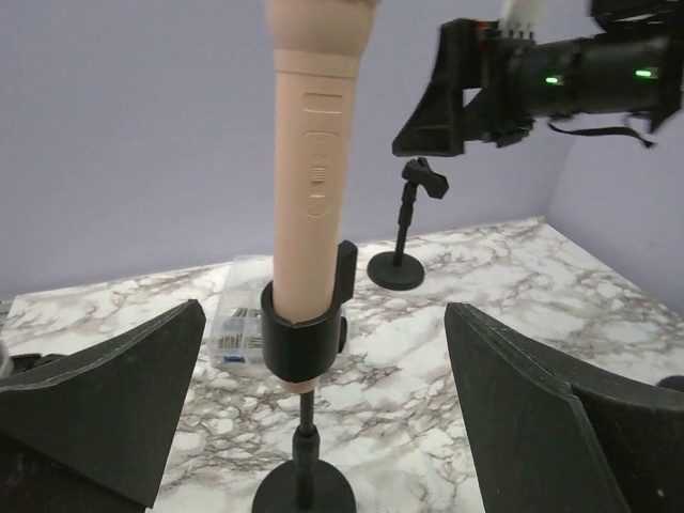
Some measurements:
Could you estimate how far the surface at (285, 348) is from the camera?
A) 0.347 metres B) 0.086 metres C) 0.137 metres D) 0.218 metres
D) 0.218 metres
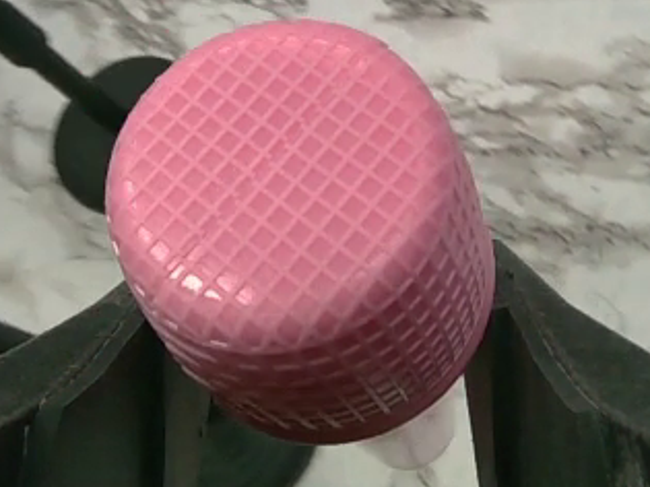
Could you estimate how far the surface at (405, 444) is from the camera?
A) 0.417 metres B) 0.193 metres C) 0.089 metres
A) 0.417 metres
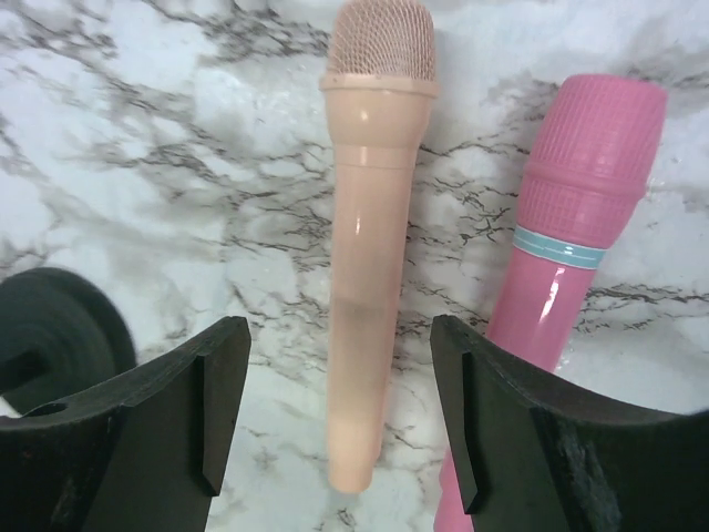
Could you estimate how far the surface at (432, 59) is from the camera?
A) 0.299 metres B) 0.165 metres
B) 0.165 metres
